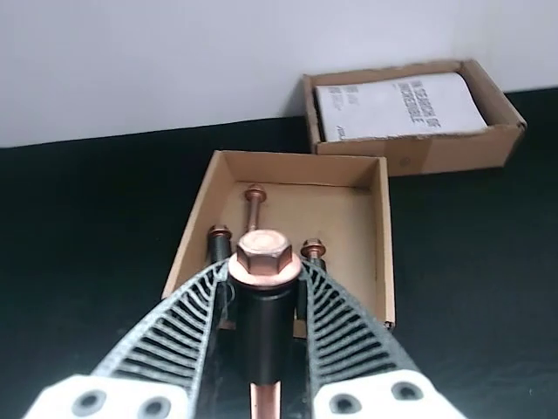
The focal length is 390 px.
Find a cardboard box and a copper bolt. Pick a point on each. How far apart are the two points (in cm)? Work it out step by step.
Cardboard box: at (413, 154), depth: about 35.3 cm
Copper bolt: at (312, 249), depth: about 31.1 cm
Difference in the image plane: about 12.3 cm
Depth difference = 35.3 - 31.1 = 4.2 cm
Straight-line distance = sqrt(difference in the image plane^2 + depth difference^2) = sqrt(12.3^2 + 4.2^2) = 13.0 cm
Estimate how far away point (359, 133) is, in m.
0.360
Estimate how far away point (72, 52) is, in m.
0.400
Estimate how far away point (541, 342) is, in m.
0.269
